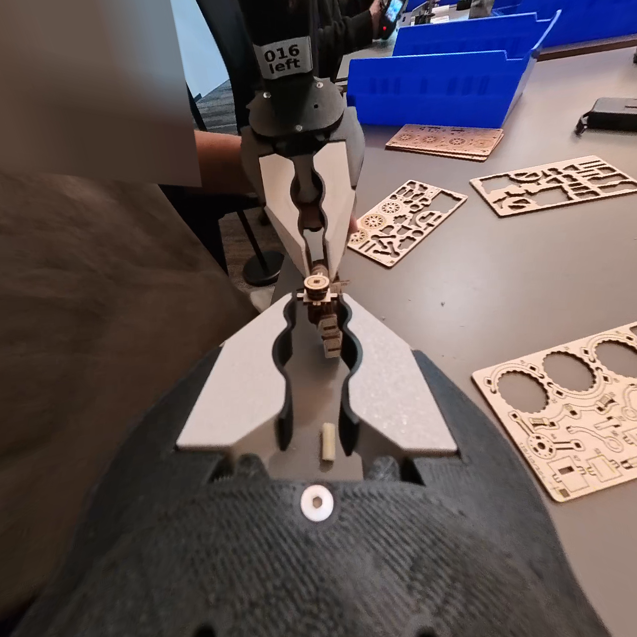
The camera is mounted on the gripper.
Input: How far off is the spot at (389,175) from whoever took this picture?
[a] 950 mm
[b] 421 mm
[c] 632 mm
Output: b
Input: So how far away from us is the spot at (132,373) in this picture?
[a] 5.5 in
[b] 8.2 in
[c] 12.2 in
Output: b
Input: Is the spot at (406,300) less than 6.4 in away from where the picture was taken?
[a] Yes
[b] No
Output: b
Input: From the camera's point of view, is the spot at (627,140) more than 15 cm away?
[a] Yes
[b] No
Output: a
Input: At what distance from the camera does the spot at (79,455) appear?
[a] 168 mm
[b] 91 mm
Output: a
